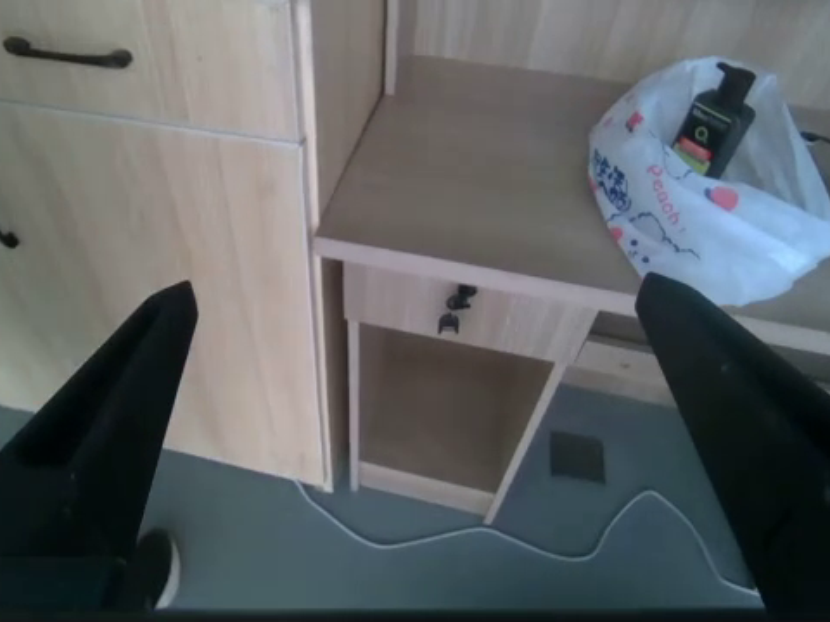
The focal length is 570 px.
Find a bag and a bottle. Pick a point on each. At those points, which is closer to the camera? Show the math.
Bag: pixel (739, 232), depth ~ 47.9 cm
Bottle: pixel (720, 114), depth ~ 57.4 cm
Compare the depths: 47.9 < 57.4
Closer: bag
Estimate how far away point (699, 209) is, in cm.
49.3
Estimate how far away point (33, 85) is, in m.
0.51
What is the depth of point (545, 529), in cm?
99.5
